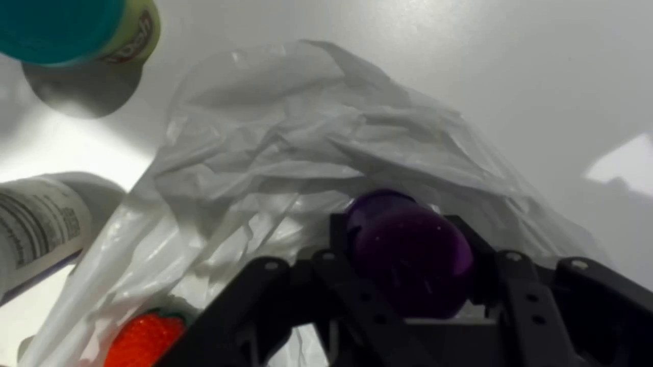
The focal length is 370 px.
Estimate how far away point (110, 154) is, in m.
0.180
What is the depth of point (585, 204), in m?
0.200
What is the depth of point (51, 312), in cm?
14.7
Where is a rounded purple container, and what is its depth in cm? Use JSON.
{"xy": [411, 255], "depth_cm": 13.1}
